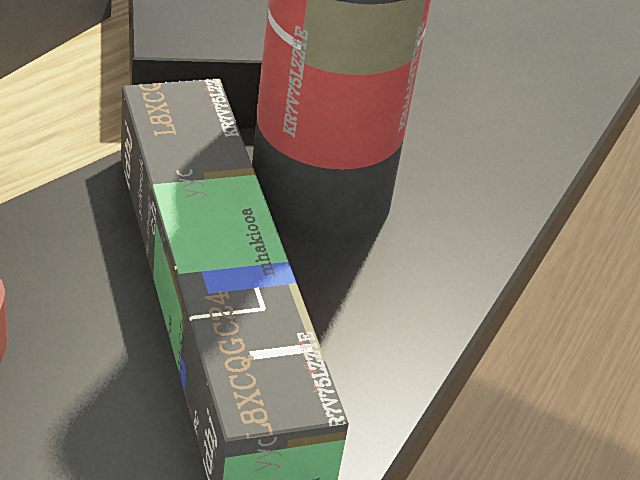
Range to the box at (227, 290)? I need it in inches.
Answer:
19 inches.
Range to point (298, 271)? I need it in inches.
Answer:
22 inches.
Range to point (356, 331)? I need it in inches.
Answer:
21 inches.
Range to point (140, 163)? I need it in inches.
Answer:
21 inches.
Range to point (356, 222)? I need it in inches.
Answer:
22 inches.
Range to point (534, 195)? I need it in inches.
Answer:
24 inches.
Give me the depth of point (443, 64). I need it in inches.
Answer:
26 inches.
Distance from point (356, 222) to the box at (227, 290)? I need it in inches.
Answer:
4 inches.
